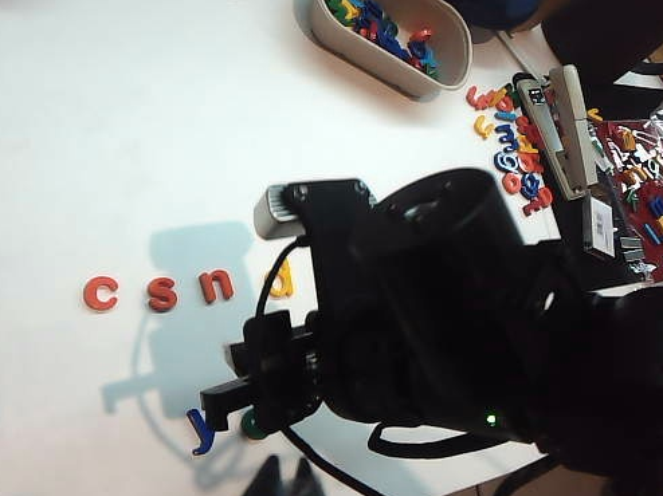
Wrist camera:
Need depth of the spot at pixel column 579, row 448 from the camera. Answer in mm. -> 208 mm from the camera.
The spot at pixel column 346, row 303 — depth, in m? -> That's 0.304 m.
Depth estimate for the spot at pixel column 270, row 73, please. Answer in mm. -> Approximately 573 mm.
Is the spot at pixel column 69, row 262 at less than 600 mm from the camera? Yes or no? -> yes
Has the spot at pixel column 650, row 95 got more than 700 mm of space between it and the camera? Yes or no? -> yes
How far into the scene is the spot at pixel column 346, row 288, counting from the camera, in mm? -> It's roughly 308 mm from the lens.
